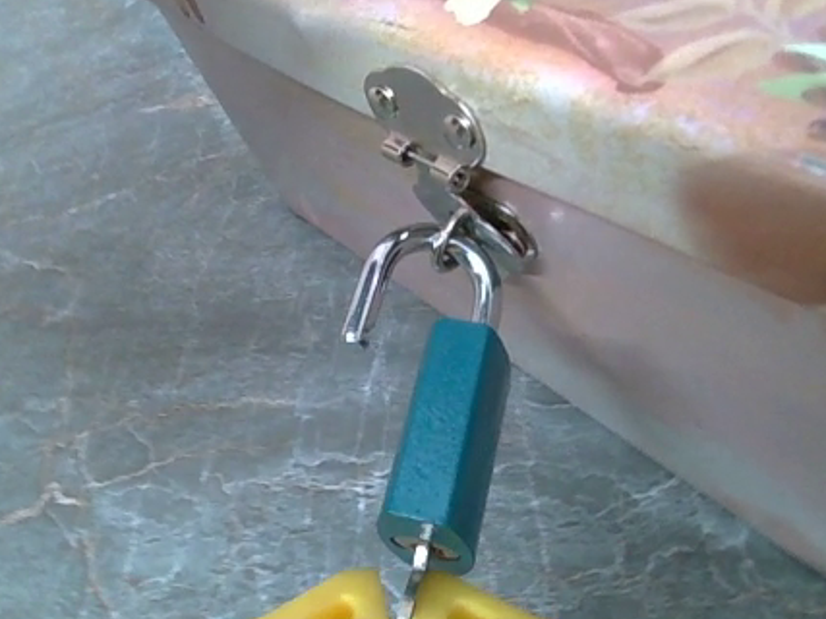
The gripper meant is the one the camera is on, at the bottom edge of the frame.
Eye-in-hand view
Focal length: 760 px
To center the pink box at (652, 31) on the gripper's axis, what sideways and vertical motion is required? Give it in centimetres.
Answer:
right: 2.5 cm, up: 6.6 cm
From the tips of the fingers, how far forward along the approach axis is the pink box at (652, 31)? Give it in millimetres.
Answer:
approx. 16 mm
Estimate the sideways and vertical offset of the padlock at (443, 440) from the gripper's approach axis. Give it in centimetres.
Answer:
right: 0.4 cm, up: 2.3 cm
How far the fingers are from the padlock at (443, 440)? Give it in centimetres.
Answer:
approx. 2.4 cm
